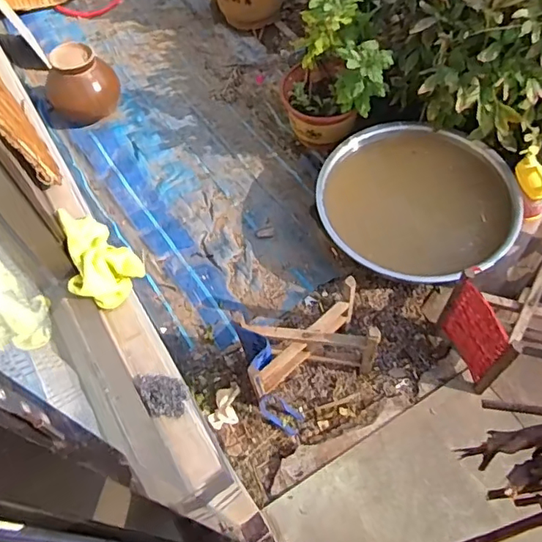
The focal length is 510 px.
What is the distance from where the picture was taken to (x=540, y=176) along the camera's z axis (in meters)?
1.670

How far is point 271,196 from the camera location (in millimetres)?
1943

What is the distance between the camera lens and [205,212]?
1936 millimetres

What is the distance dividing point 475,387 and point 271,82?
155.6 centimetres

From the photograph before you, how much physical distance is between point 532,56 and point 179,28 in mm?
1754

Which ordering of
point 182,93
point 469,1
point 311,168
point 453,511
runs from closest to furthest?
point 453,511 < point 469,1 < point 311,168 < point 182,93

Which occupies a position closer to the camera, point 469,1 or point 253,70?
point 469,1

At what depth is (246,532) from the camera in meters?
1.340

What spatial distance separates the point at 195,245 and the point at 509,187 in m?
1.113

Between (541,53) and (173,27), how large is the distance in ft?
5.952

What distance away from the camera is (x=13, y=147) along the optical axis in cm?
89.4

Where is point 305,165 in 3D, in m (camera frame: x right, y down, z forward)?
(0.137, -0.426, 2.063)

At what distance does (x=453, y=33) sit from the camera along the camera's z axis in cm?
157.3

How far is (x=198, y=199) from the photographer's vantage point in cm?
196.7

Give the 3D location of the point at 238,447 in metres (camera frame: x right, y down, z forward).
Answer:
(-0.096, 0.520, 1.506)

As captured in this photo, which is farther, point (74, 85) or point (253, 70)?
point (253, 70)

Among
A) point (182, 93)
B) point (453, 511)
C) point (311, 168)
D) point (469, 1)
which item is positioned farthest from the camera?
point (182, 93)

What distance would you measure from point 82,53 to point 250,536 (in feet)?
6.163

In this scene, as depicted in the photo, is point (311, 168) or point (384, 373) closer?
point (384, 373)

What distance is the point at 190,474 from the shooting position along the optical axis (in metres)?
0.827

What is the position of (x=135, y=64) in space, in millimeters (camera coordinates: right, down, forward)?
(-654, -998, 2483)

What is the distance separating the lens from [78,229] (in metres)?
1.003

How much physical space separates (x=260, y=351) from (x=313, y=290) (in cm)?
44.1
